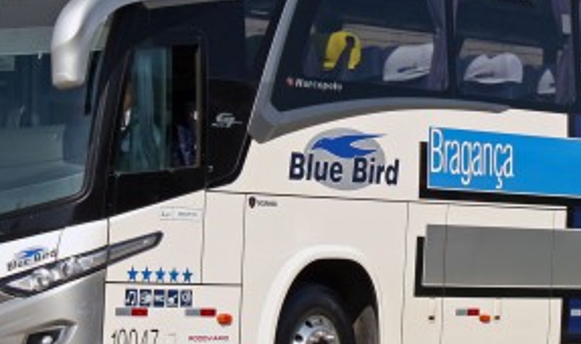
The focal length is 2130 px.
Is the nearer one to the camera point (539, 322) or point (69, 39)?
point (69, 39)

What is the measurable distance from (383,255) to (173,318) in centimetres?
221

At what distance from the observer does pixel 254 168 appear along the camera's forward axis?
14258mm

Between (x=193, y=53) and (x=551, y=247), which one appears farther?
(x=551, y=247)

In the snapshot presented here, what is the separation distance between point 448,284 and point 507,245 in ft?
2.45

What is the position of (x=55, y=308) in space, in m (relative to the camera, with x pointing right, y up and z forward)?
(-1.42, -0.83, 13.04)

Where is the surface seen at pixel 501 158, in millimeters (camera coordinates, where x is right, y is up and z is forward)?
(1609, 100, 16264)

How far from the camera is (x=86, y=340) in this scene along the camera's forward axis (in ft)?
43.0

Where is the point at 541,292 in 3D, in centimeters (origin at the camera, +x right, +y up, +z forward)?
(197, -95, 1672)

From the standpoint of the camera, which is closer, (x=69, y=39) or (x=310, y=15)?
(x=69, y=39)

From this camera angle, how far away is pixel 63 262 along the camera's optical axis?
1308 cm

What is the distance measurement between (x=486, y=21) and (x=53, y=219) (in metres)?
4.49

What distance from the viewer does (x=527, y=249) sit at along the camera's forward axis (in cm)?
1658

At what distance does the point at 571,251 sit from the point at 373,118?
2686 millimetres

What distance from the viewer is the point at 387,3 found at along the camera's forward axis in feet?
50.2

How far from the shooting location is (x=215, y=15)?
13922 mm

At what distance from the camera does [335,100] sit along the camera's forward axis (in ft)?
48.8

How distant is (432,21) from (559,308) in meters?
2.72

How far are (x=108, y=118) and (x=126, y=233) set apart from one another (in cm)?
73

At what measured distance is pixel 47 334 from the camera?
516 inches

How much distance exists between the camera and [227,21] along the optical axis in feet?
45.9
